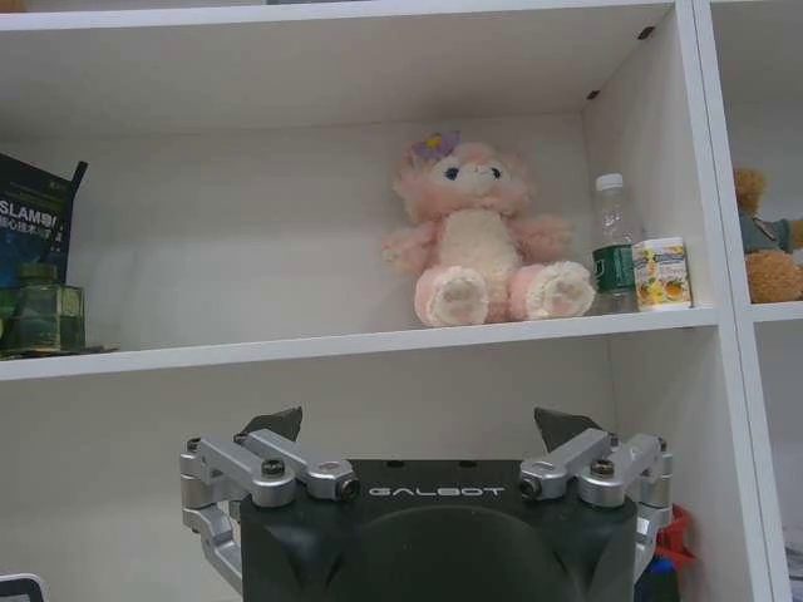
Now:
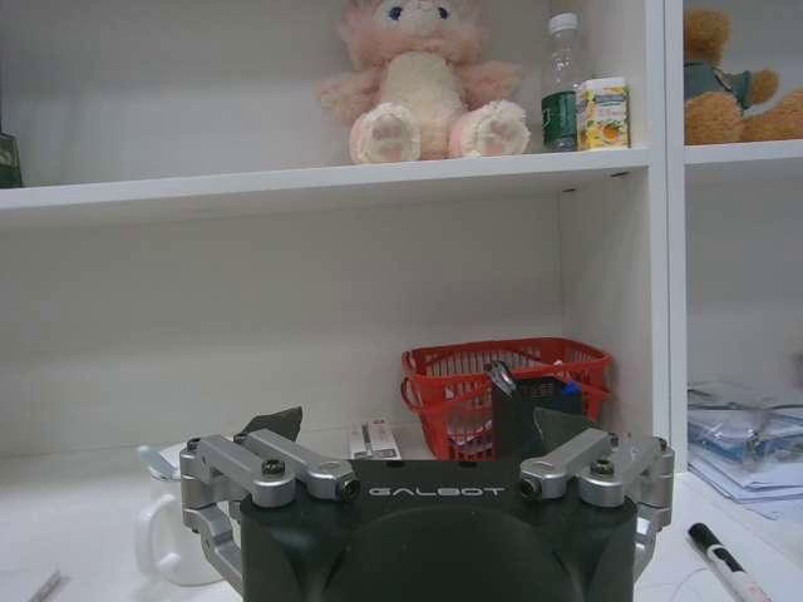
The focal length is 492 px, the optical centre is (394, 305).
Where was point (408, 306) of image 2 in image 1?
[460, 449]
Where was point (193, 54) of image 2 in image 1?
[254, 205]
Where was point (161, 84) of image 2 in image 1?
[221, 232]
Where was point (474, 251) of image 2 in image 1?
[527, 391]
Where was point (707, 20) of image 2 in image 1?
[743, 177]
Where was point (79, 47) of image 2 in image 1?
[148, 200]
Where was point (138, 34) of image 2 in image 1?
[204, 188]
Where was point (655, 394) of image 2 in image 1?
[754, 567]
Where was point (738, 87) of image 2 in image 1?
[779, 234]
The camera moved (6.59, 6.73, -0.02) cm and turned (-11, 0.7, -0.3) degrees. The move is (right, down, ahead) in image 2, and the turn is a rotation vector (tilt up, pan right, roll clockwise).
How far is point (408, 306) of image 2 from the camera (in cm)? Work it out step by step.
Same point in image 1: (460, 449)
Lens distortion: small
With the camera's turn undone = (460, 449) rotated by (11, -0.7, 0.3) degrees = (451, 351)
Disparity in y = 351 − 306 = 45 px
Pixels from centre = 351 − 305 = 46 px
Depth = (focal length × move down − pixels from centre × move ahead) / disparity = (492 × 6.73 − 46 × (-0.02)) / 45 = (3311.16 − (-0.92)) / 45 = 3312.08 / 45 = 73.6 cm
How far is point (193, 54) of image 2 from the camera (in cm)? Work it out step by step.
Same point in image 1: (254, 205)
Lens distortion: small
With the camera's turn undone = (254, 205) rotated by (11, -0.7, 0.3) degrees = (240, 100)
Disparity in x = 240 − 193 = 47 px
Pixels from centre = 240 − 394 = -154 px
Depth = (focal length × move right − pixels from centre × move ahead) / disparity = (492 × 6.59 − (-154) × (-0.02)) / 47 = (3242.28 − 3.08) / 47 = 3239.2 / 47 = 68.9 cm
